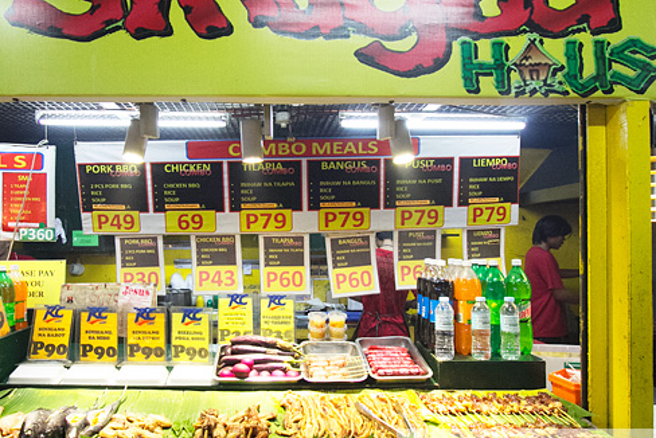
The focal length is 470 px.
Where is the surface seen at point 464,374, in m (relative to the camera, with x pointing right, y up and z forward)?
(0.79, -0.91, 2.90)

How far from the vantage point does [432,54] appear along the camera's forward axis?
2.34m

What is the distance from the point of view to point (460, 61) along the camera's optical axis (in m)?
2.36

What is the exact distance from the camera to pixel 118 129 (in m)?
7.02

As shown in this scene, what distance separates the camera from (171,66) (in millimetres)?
2190

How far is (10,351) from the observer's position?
280 centimetres

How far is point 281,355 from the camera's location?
3099mm

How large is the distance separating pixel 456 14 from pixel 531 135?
6.78 meters

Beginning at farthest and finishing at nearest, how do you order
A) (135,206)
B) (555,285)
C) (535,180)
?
1. (535,180)
2. (555,285)
3. (135,206)

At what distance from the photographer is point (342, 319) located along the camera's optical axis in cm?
351

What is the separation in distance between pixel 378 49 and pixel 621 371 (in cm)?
199

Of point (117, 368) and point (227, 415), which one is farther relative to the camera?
point (117, 368)

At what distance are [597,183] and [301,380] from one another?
1.96m

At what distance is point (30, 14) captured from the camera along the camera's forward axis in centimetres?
209

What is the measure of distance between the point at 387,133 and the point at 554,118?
5429mm

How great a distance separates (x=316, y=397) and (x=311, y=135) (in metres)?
5.83

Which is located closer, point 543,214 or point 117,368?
point 117,368

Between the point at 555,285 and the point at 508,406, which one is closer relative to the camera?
the point at 508,406

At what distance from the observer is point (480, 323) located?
9.39ft

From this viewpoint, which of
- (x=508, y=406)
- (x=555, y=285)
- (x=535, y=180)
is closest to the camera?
(x=508, y=406)

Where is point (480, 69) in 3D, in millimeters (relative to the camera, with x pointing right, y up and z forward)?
(730, 731, 2363)

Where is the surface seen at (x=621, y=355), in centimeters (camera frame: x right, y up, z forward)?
(142, -67, 250)

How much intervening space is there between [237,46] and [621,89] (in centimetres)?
189
